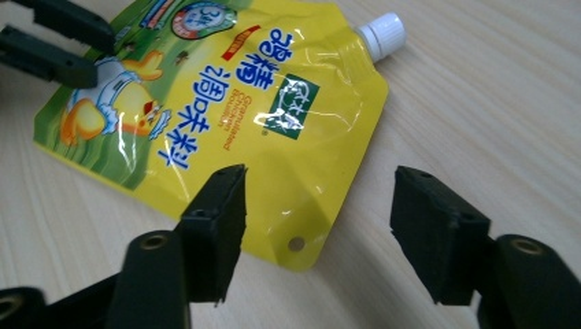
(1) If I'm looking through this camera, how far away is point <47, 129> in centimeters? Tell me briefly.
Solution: Point <47, 129> sits 18.6 centimetres from the camera.
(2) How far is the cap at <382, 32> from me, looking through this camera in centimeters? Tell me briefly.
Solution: The range from the camera to the cap at <382, 32> is 16.2 centimetres.
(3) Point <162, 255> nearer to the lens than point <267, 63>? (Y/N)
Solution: Y
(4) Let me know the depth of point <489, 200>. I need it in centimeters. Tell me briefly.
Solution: The distance between the lens and point <489, 200> is 13.5 centimetres.
